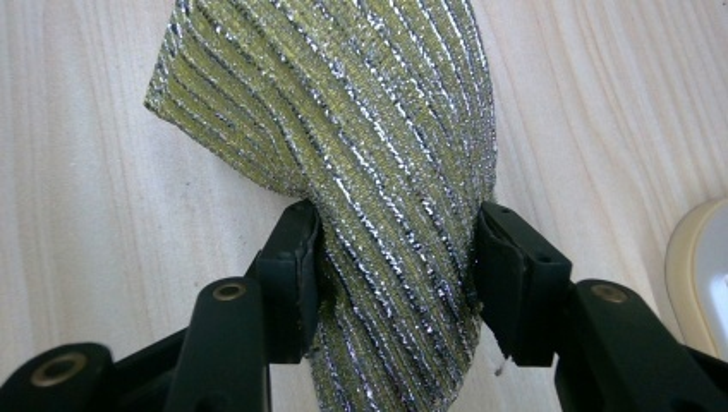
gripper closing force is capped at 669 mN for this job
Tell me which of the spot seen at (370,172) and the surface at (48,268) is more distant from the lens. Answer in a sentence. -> Between the spot seen at (370,172) and the surface at (48,268), the more distant from the lens is the surface at (48,268).
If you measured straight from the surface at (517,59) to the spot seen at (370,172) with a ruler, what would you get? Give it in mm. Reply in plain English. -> Straight-line distance, the surface at (517,59) to the spot seen at (370,172): 113 millimeters.
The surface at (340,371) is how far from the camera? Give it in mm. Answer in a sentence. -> The range from the camera to the surface at (340,371) is 88 millimeters.
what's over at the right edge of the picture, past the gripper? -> it's part of a rounded object with a pale rim, cut off by the frame.
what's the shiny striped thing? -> a piece of ribbed, glittery fabric
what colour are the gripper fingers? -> black
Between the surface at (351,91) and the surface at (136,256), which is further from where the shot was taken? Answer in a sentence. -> Of the two, the surface at (136,256) and the surface at (351,91), the farther is the surface at (136,256).
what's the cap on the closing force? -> 669 mN
